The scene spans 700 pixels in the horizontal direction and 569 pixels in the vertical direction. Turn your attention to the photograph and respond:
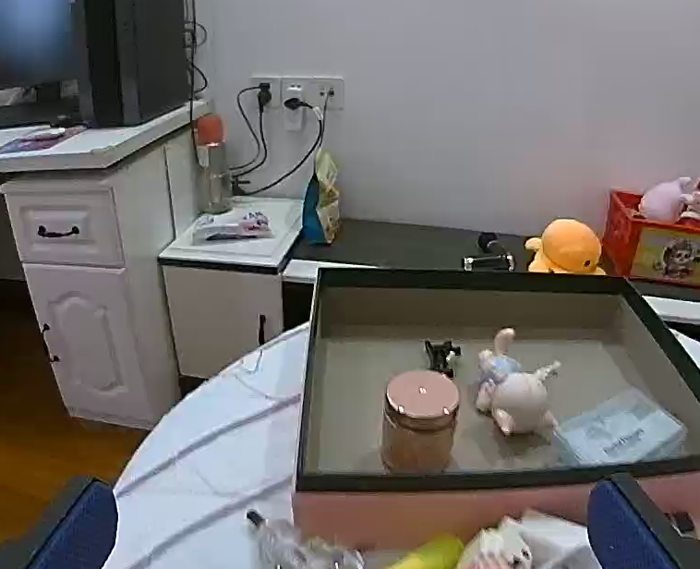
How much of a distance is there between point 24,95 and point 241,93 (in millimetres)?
710

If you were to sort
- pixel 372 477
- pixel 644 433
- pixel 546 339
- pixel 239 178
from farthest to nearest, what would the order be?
1. pixel 239 178
2. pixel 546 339
3. pixel 644 433
4. pixel 372 477

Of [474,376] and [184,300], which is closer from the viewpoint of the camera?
[474,376]

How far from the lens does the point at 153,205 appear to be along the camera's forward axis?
4.122 feet

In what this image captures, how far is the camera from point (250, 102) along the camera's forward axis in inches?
58.07

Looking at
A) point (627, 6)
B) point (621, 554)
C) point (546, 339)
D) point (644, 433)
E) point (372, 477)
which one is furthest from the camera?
point (627, 6)

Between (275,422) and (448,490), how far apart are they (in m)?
0.153

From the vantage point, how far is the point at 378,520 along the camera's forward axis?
0.939 feet

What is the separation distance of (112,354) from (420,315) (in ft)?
3.294

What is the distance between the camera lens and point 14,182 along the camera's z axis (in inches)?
42.43

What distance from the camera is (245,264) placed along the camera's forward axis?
126.5cm

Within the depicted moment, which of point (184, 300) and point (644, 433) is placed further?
point (184, 300)

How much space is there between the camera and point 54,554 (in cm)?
7.6

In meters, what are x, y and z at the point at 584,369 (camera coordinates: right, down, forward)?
(0.197, 0.069, 0.446)

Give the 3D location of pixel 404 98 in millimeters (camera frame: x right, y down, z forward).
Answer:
(142, -484, 1421)

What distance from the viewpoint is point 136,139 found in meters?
1.134

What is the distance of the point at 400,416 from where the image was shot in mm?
323

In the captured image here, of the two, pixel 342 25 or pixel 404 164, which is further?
pixel 404 164

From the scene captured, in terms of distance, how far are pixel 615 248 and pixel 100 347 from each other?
4.278 ft

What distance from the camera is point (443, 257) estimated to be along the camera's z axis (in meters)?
1.367

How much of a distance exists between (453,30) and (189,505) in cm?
131.9

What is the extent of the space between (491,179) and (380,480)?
4.301 ft

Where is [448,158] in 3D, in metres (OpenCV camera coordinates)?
(0.260, -0.335, 1.471)
